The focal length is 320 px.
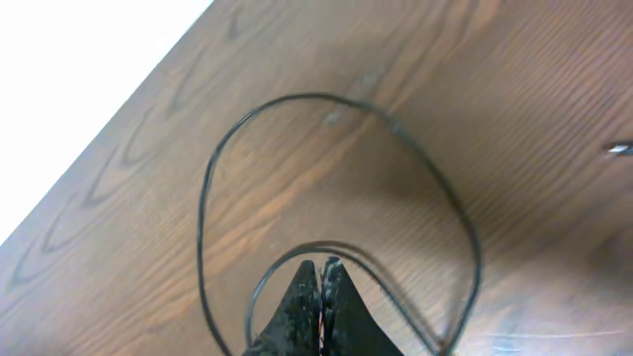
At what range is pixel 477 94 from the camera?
274 millimetres

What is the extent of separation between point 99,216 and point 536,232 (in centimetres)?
52.7

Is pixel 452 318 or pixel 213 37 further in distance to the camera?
pixel 213 37

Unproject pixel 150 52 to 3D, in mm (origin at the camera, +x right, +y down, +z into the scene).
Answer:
(-245, -187, 480)

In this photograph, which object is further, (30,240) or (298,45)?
(30,240)

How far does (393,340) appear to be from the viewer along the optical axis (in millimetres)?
252

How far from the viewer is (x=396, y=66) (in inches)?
12.40

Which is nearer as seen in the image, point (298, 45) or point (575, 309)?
point (575, 309)

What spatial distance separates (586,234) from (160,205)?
0.429m

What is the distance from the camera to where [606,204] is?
0.712ft

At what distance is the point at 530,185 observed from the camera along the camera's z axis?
0.239 m

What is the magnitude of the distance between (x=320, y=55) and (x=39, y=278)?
0.534 metres

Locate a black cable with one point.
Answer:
(203, 199)

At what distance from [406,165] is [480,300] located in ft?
0.393

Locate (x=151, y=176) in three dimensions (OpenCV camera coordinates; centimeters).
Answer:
(-22.0, 0.0, 43.4)

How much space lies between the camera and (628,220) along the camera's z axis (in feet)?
0.689

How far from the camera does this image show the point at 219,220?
362 millimetres

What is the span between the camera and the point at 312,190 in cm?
32.0
